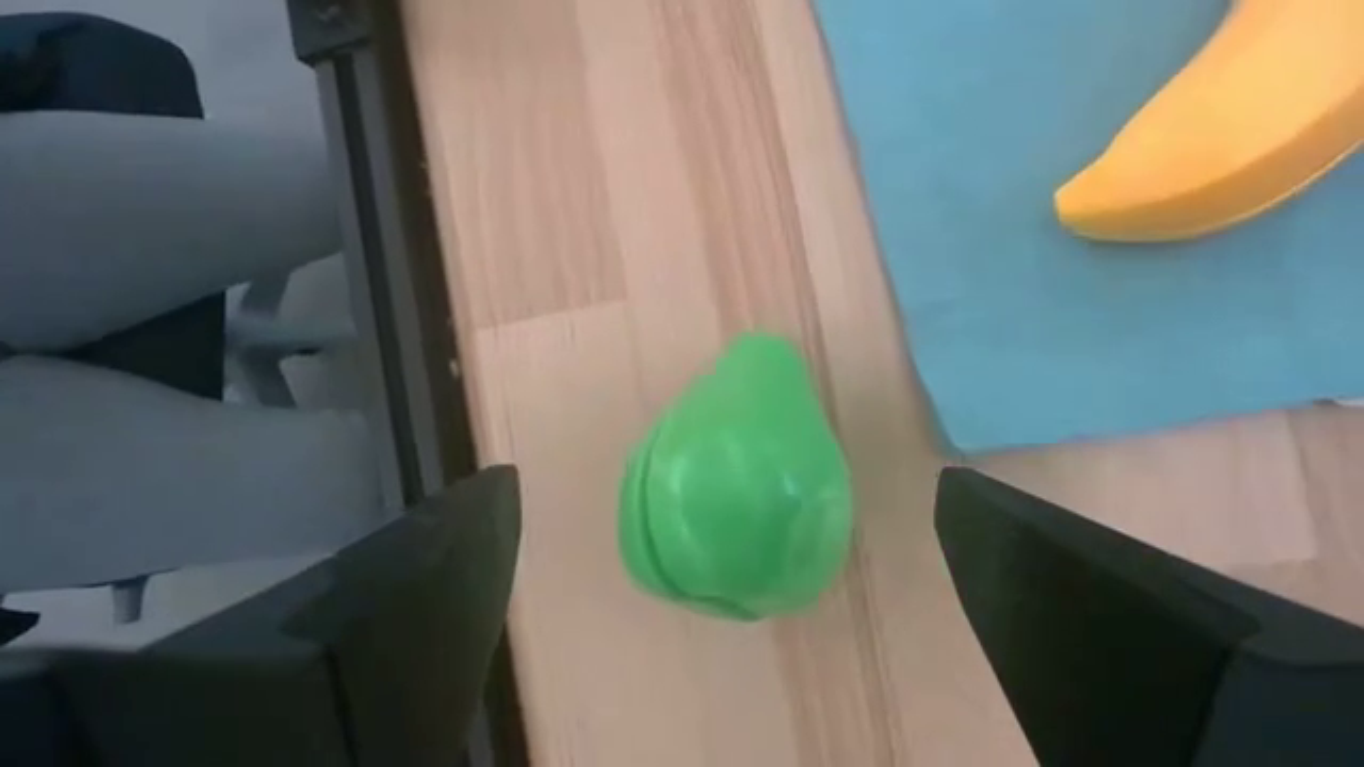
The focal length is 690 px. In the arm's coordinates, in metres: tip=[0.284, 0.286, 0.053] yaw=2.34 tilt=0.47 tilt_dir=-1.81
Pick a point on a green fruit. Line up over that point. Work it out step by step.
Green fruit: at (736, 480)
Where the gripper would land: (764, 483)
Gap right in the picture ≈ -0.006 m
Gap up in the picture ≈ 0.001 m
Picture right, in the arm's axes = (cos(yaw), sin(yaw)) = (cos(2.34), sin(2.34)) = (-0.696, 0.718)
Picture up, in the arm's axes = (-sin(yaw), cos(yaw)) = (-0.718, -0.696)
Move = gap right × picture right + gap up × picture up = -0.006 × (-0.696, 0.718) + 0.001 × (-0.718, -0.696) = (0.003, -0.005) m
New position = tip + move = (0.284, 0.286) + (0.003, -0.005) = (0.287, 0.281) m
Length of the move = √(0.003² + (-0.005)²) = 0.006 m
Lined up already (within 0.02 m)? 0.006 < 0.02, so yes
